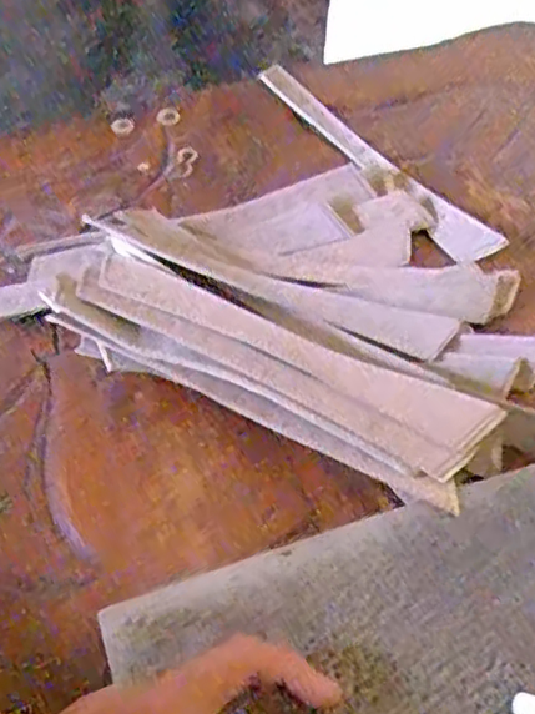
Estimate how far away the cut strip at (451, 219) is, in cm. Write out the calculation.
Edge pixels: (258, 77), (491, 255)
Physical size ≈ 16.2 cm
Size in the image = √((491 - 258)² + (255 - 77)²) = 293 px
Focal length ≈ 790 px
Distance = focal length × physical size / size in the image = 790 × 16.2 / 293 = 43.7 cm
